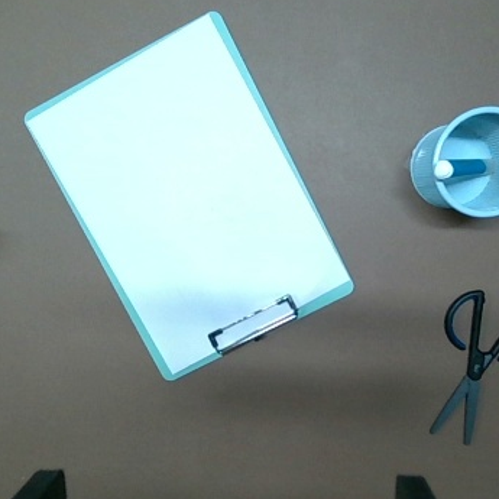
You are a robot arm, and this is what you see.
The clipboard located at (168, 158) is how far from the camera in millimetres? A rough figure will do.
561 mm from the camera.
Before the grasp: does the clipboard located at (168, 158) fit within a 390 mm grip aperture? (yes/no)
yes
